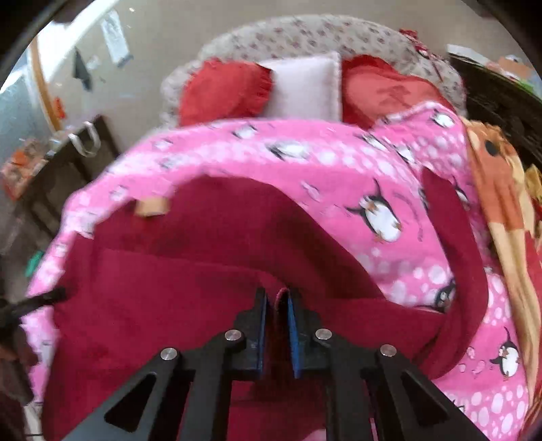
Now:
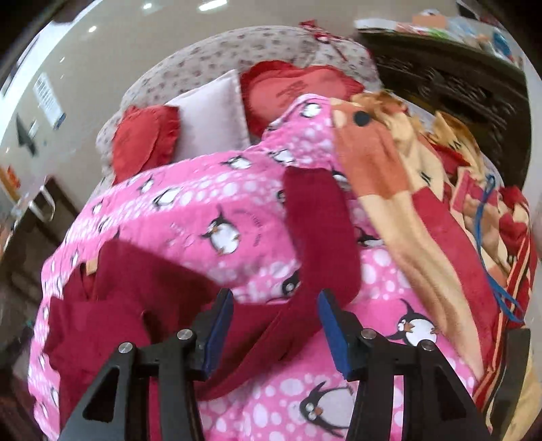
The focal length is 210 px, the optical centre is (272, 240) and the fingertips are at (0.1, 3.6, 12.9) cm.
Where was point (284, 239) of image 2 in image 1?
[438, 242]
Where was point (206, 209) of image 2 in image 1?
[359, 179]
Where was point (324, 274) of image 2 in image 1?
[483, 292]
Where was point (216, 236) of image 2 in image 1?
[372, 215]
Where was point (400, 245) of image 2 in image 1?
[514, 277]
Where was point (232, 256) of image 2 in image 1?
[392, 246]
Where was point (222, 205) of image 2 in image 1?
[380, 182]
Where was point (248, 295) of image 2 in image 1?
[391, 296]
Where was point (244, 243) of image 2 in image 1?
[406, 234]
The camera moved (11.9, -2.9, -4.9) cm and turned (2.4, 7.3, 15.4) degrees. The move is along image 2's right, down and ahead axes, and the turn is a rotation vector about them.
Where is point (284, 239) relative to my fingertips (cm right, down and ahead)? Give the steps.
Match in image 1: (438, 242)
Lens distortion: too large to triangulate
Depth ≈ 21.7 cm
Right of the camera = (x − centre x) × depth ÷ focal length = (284 − 272) × 21.7 ÷ 210 = 1.2 cm
Down from the camera = (y − centre y) × depth ÷ focal length = (239 − 240) × 21.7 ÷ 210 = -0.1 cm
Offset = (right, down, depth) − fingertips = (1.2, -0.1, 21.7) − (0.1, 3.6, 12.9) = (1.1, -3.7, 8.8) cm
Between the fingers? no
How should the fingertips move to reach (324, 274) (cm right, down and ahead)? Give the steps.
Match in image 1: (483, 292)
Lens distortion: too large to triangulate
Depth ≈ 18.6 cm
Right of the camera = (x − centre x) × depth ÷ focal length = (324 − 272) × 18.6 ÷ 210 = 4.6 cm
Down from the camera = (y − centre y) × depth ÷ focal length = (274 − 240) × 18.6 ÷ 210 = 3.0 cm
Offset = (right, down, depth) − fingertips = (4.6, 3.0, 18.6) − (0.1, 3.6, 12.9) = (4.5, -0.6, 5.7) cm
Between the fingers? no
